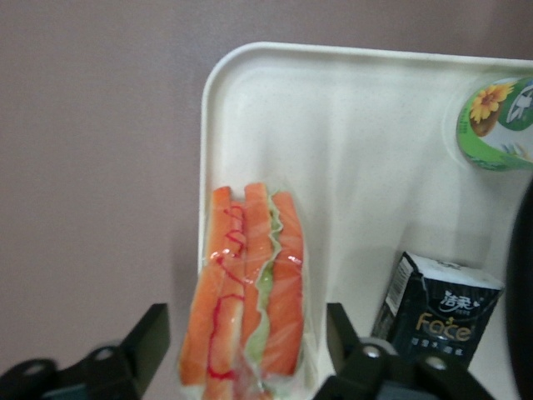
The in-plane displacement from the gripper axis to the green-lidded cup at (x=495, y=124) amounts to 120 mm right and 90 mm up.
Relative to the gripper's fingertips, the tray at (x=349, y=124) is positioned 56 mm right, 93 mm up and 44 mm forward.
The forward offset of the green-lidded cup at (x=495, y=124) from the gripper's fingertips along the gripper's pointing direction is 12 mm.
